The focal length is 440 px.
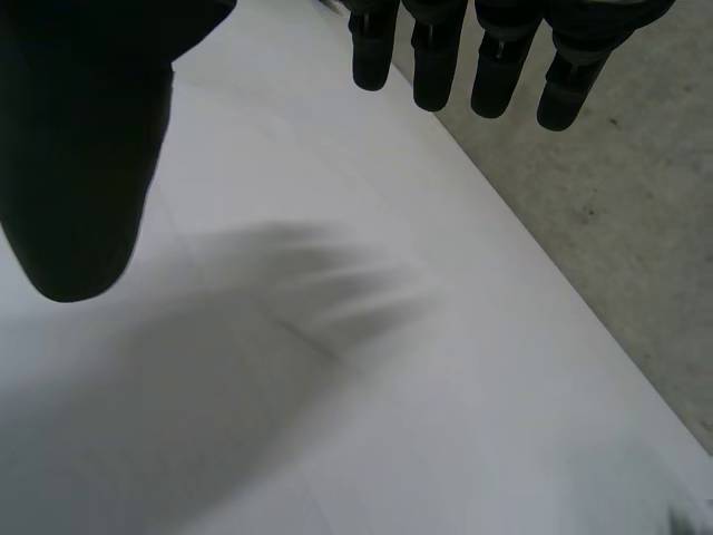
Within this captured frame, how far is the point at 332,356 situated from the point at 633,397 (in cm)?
42.0

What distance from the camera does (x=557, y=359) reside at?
1.260ft

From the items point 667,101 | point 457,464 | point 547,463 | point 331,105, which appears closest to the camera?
point 457,464

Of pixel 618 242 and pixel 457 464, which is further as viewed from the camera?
pixel 618 242

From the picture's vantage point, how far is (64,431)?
0.402 feet

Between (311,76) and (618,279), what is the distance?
45.9 centimetres

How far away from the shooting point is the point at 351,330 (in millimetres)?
227

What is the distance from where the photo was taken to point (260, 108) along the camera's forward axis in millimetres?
313

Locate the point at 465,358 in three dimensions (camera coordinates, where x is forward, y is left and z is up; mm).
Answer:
(282, -72, -61)

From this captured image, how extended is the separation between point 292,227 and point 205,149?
0.065 metres

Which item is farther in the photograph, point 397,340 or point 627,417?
point 627,417

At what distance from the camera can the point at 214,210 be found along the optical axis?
218mm

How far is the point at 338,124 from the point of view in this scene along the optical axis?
389 millimetres

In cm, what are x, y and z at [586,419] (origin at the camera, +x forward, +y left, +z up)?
(34.5, -18.5, -12.4)

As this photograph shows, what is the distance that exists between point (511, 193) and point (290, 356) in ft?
1.766

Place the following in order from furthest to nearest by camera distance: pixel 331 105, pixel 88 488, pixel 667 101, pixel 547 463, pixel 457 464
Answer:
pixel 667 101 > pixel 331 105 > pixel 547 463 > pixel 457 464 > pixel 88 488

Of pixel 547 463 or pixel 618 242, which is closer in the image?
pixel 547 463

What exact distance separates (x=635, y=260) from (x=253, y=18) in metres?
0.530

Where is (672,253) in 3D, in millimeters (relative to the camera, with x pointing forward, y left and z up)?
(531, -390, 12)

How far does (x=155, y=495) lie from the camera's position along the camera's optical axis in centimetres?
12.6

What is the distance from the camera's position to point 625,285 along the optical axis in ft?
1.849

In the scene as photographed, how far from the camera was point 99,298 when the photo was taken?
0.153 metres

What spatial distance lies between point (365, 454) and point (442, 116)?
61.3 centimetres
